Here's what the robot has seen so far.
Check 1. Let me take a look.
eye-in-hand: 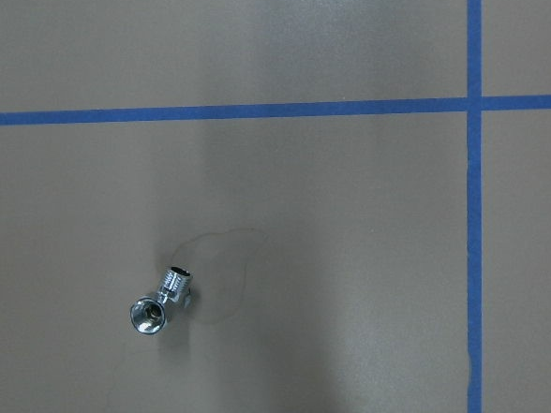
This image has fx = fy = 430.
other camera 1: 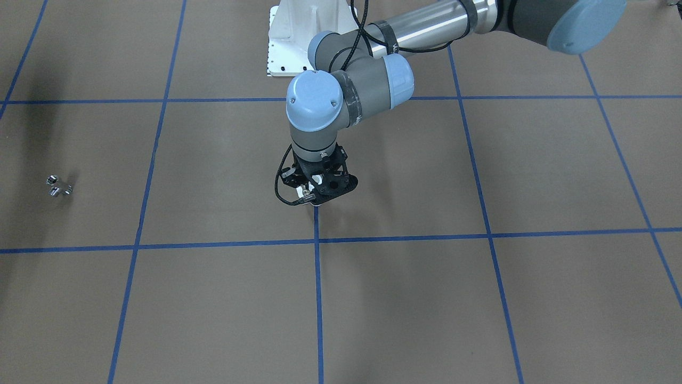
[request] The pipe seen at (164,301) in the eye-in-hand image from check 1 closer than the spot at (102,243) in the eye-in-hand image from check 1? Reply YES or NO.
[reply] YES
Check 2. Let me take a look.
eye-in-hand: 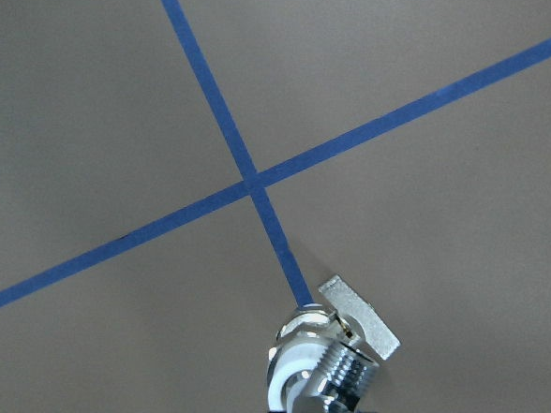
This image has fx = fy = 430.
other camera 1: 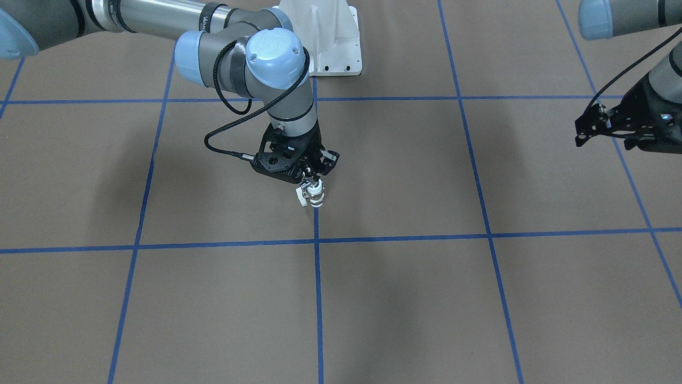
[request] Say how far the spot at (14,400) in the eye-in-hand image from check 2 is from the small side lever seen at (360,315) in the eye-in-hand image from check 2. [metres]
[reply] 0.254 m
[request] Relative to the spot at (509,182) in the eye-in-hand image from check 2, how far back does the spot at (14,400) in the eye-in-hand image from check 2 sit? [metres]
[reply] 0.052 m
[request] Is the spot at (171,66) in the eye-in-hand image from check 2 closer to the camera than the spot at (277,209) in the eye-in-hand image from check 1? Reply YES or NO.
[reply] YES
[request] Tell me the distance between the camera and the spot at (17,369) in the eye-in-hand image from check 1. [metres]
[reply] 0.362 m
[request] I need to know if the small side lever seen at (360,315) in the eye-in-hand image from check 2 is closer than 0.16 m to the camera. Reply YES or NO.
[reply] NO
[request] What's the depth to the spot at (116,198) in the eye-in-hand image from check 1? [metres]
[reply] 0.347 m
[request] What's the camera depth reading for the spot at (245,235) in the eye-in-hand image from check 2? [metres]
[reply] 0.277 m
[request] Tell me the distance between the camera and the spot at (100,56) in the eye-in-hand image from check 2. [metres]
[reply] 0.290 m
